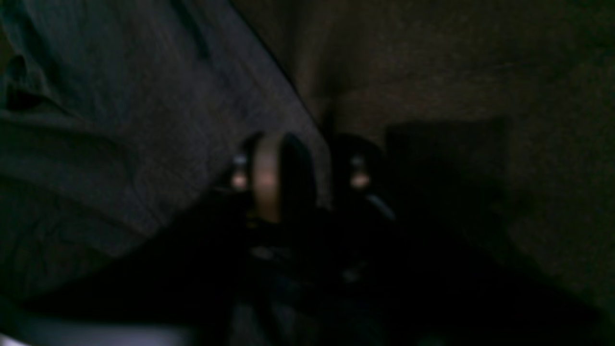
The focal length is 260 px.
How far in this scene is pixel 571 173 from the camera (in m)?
0.09

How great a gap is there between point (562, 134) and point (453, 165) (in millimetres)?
38

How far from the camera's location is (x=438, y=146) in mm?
97

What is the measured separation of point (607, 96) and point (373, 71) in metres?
0.08

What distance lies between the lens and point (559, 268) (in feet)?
0.31

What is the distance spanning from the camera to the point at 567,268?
0.09 m

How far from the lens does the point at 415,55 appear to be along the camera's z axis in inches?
3.89

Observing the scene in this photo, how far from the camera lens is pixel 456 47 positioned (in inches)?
3.70

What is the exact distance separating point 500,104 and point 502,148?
16 millimetres

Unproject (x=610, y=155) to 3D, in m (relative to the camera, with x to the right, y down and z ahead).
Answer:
(0.103, -0.006, 0.088)

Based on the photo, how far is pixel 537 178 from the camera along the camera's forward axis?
96 millimetres

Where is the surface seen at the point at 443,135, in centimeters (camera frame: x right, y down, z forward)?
(5.1, -1.4, 9.8)

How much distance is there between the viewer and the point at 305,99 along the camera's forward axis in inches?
4.25

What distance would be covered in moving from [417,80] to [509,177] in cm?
4.9

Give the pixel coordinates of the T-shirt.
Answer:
[120, 120]
